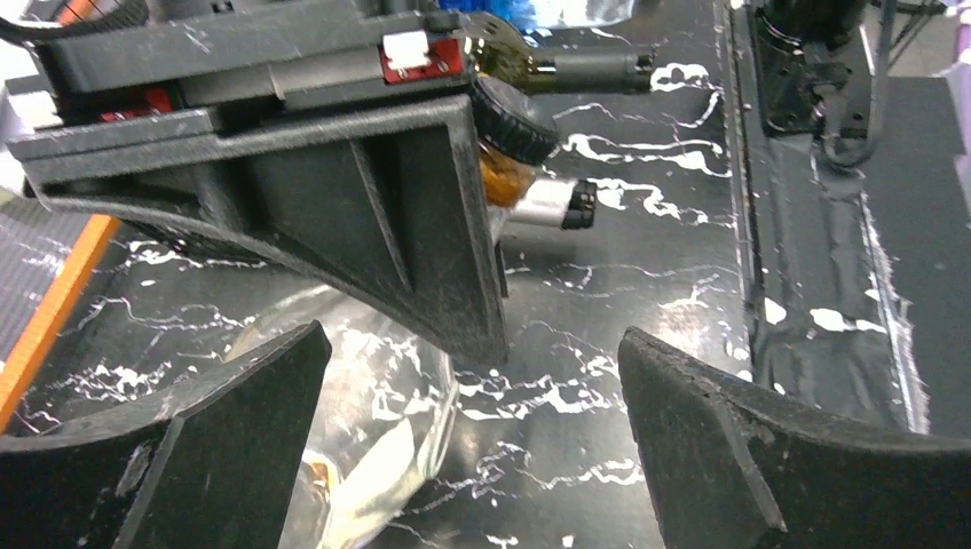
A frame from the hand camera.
Within 4 centimetres, is the end effector aimed at the wine bottle located at (594, 69)?
1. No
2. Yes
-> 1. No
fingertips to the wine bottle located at (594, 69), forward component along the gripper's axis only?
1. 5 centimetres
2. 2 centimetres
3. 21 centimetres
4. 10 centimetres
-> 3. 21 centimetres
